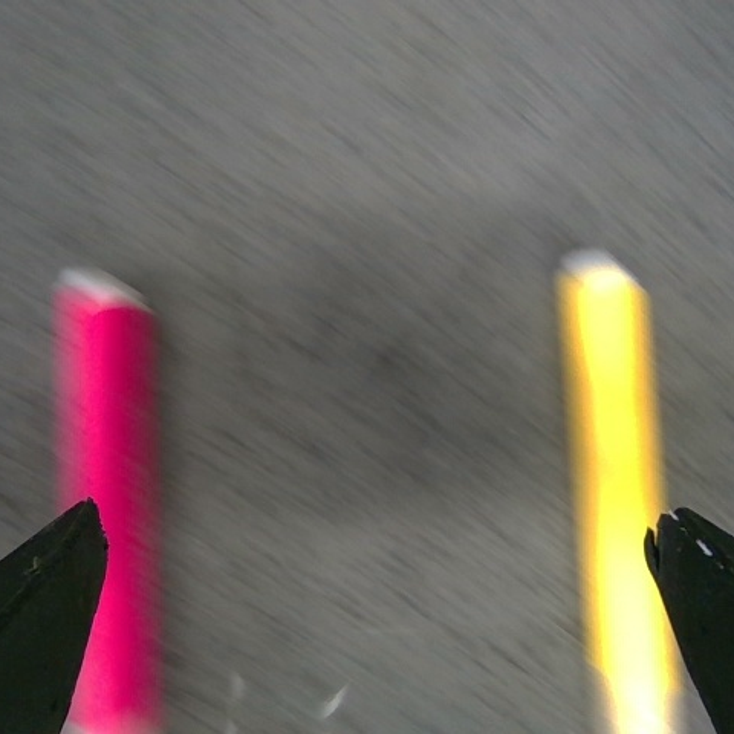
Counting only the direction the gripper points, the pink pen near (109, 461) is ahead of the jaw tips by five inches.
From the hand's current position, the pink pen near (109, 461) is to the left.
